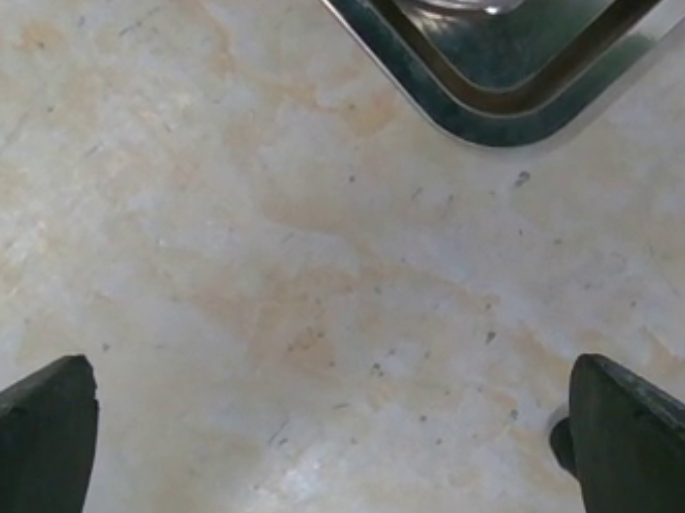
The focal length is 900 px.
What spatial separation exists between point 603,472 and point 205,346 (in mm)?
199

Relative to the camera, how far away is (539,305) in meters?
0.317

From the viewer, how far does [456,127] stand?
0.302m

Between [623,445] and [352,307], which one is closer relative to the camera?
[623,445]

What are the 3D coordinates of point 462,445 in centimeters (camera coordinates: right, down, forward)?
(4.3, 6.8, 32.0)

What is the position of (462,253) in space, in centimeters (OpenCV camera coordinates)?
(4.2, -0.1, 31.4)

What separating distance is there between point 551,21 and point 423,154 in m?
0.063

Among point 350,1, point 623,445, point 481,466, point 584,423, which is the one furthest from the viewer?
point 481,466

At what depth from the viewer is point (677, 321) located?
1.055ft

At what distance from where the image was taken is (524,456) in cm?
32.2

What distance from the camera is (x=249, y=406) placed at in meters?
0.313

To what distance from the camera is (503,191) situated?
0.312 metres

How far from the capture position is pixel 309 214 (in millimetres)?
309

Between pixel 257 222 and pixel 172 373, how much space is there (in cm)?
6.0

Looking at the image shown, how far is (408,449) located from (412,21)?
0.149 metres

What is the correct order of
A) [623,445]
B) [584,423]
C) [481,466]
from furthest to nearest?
[481,466] > [584,423] > [623,445]

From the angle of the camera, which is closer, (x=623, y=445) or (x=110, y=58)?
(x=623, y=445)

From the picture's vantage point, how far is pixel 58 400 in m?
0.127

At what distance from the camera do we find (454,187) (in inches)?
12.25

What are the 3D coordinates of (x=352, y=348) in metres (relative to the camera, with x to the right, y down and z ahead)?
(0.004, 0.032, 0.314)

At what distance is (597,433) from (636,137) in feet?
0.668

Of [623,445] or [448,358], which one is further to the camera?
[448,358]

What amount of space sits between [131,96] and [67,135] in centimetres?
2.5
